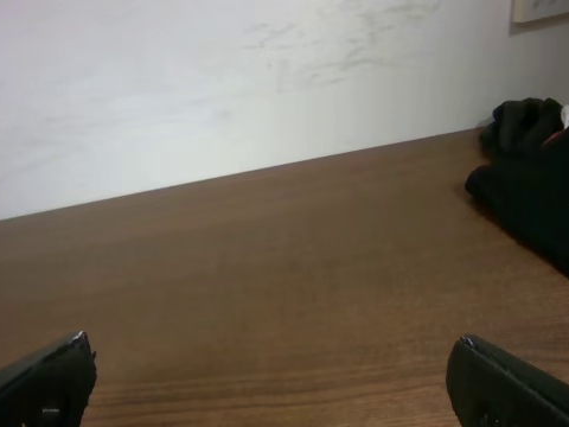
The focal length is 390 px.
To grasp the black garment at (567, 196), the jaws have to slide right.
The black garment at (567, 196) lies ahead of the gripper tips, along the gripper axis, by twenty-six centimetres.
